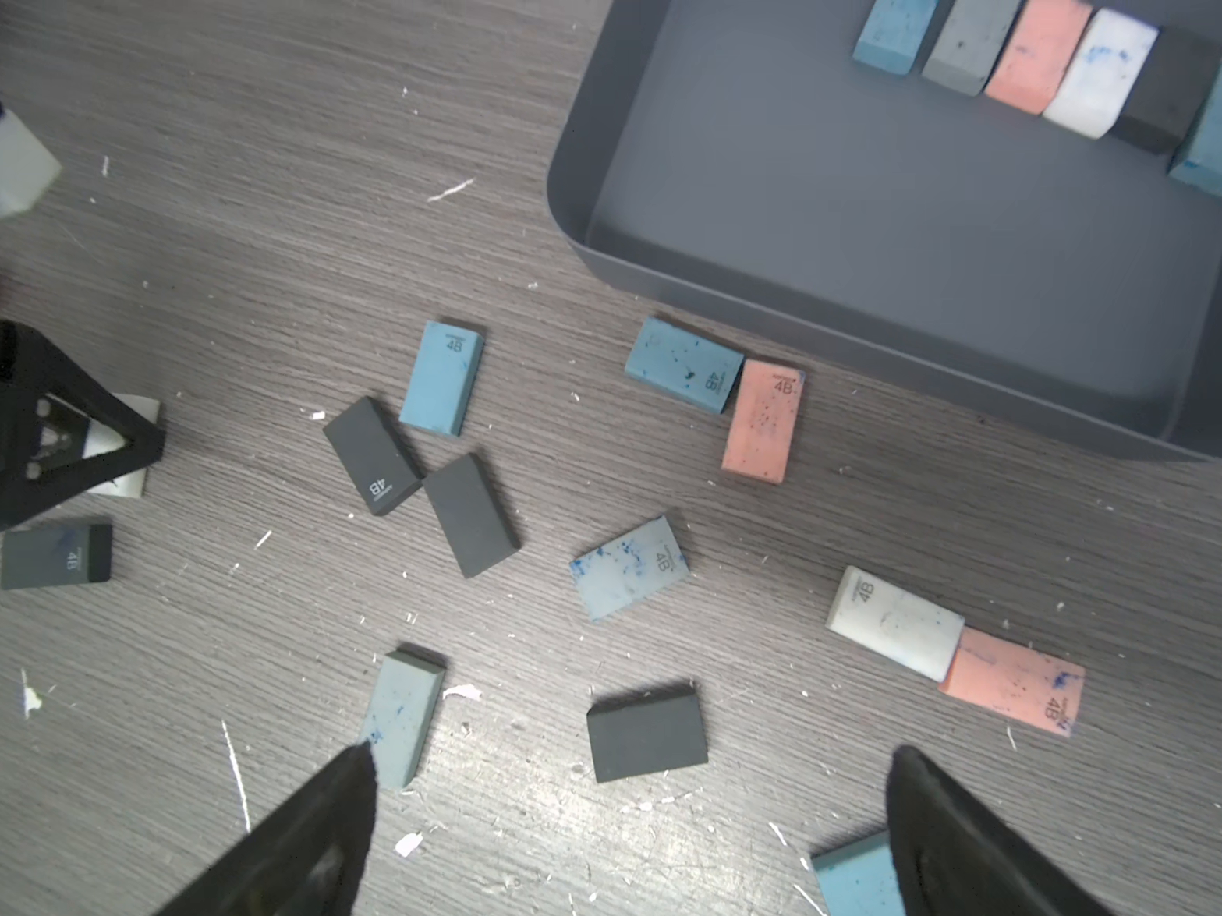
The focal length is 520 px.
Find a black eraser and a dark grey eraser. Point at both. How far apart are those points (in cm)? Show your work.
Black eraser: at (647, 735), depth ≈ 20.5 cm
Dark grey eraser: at (382, 469), depth ≈ 22.8 cm
Gap in the image plane ≈ 15.0 cm
Depth gap = 22.8 - 20.5 = 2.3 cm
Total distance = √(gap in the image plane² + depth gap²) = √(15.0² + 2.3²) = 15.2 cm
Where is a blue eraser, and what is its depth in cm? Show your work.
Pixel: (434, 407)
Edge pixels: (428, 429), (456, 327)
Span in the image = √((456 - 428)² + (429 - 327)²) = 106 px
True span ≈ 4.4 cm
Distance from the camera = focal length × true span / span in the image = 520 × 4.4 / 106 = 21.6 cm
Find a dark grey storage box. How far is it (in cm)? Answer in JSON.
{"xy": [990, 258], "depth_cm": 21.8}
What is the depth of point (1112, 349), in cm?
20.9
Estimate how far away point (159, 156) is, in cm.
27.1
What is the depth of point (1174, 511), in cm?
20.2
